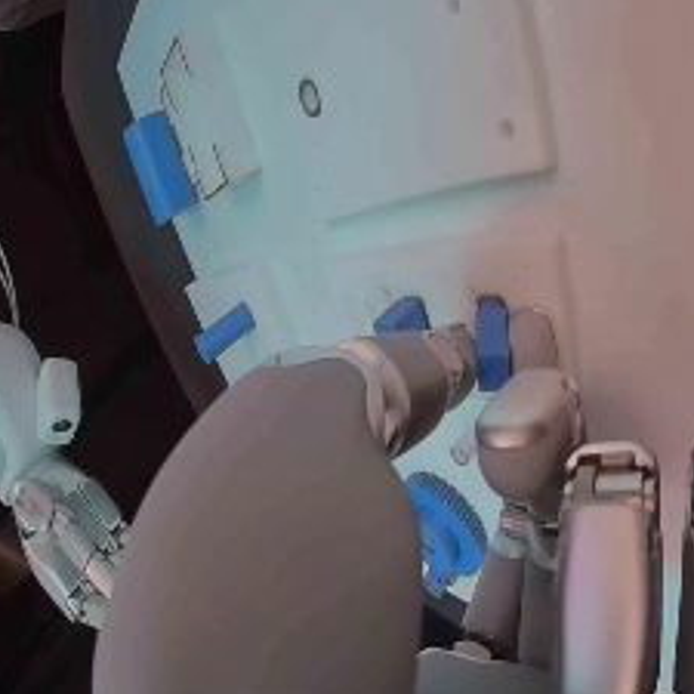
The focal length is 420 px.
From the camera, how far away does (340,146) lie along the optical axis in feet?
0.516

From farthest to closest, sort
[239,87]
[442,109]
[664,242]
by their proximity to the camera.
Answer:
[239,87] > [442,109] > [664,242]

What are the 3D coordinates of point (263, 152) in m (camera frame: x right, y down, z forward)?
(-0.043, -0.077, 0.205)

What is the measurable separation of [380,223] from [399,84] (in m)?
0.048

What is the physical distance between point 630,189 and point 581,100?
0.90 inches

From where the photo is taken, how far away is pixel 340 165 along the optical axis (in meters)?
0.162

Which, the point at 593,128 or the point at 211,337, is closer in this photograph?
the point at 593,128

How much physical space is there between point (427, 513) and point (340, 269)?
4.42 inches

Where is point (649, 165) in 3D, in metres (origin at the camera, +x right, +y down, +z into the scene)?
(0.073, -0.040, 0.085)

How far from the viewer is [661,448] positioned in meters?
0.111

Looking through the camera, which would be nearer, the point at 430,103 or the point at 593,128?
the point at 593,128

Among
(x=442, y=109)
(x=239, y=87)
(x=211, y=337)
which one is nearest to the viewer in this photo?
(x=442, y=109)

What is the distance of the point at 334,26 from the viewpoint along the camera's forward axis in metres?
0.135

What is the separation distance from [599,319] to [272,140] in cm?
15.3

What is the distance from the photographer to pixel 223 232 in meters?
0.273

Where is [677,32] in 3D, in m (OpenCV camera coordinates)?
(0.070, -0.061, 0.067)

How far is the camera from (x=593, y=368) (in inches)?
4.77

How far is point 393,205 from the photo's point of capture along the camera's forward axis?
0.515ft

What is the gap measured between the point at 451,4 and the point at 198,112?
0.149 metres

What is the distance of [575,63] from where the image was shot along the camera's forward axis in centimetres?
8.9

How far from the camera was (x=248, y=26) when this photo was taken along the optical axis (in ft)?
0.562

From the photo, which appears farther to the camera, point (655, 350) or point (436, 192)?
point (436, 192)
